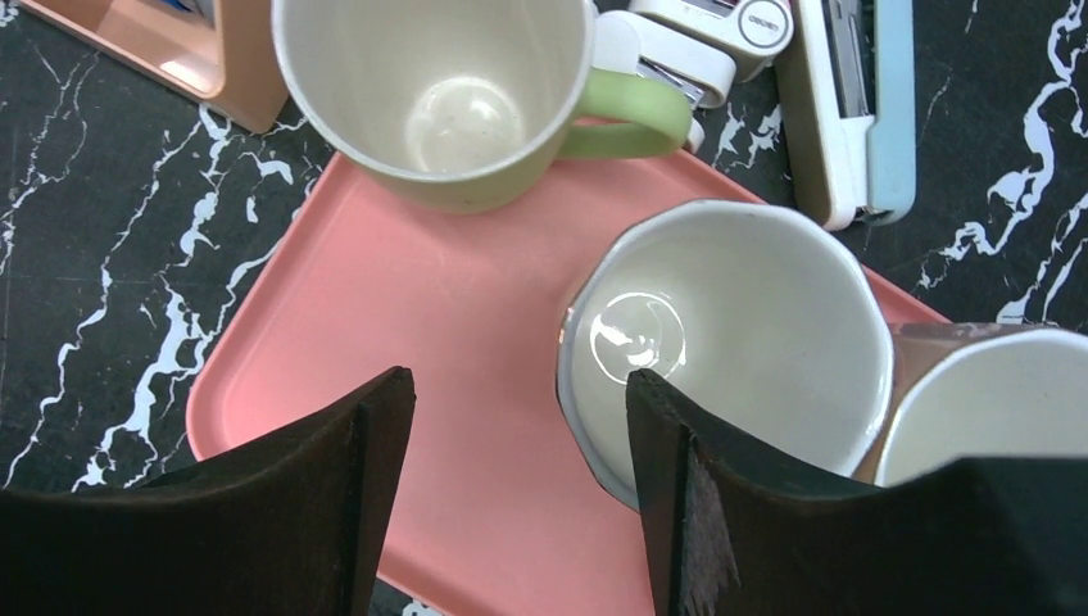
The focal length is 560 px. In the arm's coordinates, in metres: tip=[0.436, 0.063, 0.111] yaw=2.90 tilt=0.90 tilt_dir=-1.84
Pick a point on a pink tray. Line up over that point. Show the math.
Pink tray: pixel (402, 285)
Spot straight below the gripper: (517, 360)
Gap right in the picture ≈ -0.049 m
Gap up in the picture ≈ 0.033 m
Picture right, in the arm's axes = (cos(yaw), sin(yaw)) = (cos(2.90), sin(2.90)) = (-0.971, 0.239)
Picture up, in the arm's axes = (-sin(yaw), cos(yaw)) = (-0.239, -0.971)
Move = gap right × picture right + gap up × picture up = -0.049 × (-0.971, 0.239) + 0.033 × (-0.239, -0.971) = (0.040, -0.044) m
New position = tip + move = (0.436, 0.063) + (0.040, -0.044) = (0.476, 0.019) m
Length of the move = √(0.040² + (-0.044)²) = 0.059 m
Already lined up (within 0.02 m)? 0.059 ≥ 0.02, so no
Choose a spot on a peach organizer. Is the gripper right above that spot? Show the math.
Peach organizer: pixel (182, 63)
Spot straight below the gripper: (517, 360)
Gap right in the picture ≈ -0.141 m
Gap up in the picture ≈ 0.127 m
Picture right, in the arm's axes = (cos(yaw), sin(yaw)) = (cos(2.90), sin(2.90)) = (-0.971, 0.239)
Picture up, in the arm's axes = (-sin(yaw), cos(yaw)) = (-0.239, -0.971)
Move = gap right × picture right + gap up × picture up = -0.141 × (-0.971, 0.239) + 0.127 × (-0.239, -0.971) = (0.107, -0.157) m
New position = tip + move = (0.436, 0.063) + (0.107, -0.157) = (0.543, -0.094) m
Length of the move = √(0.107² + (-0.157)²) = 0.190 m
Lined up (within 0.02 m)? 0.190 ≥ 0.02, so no
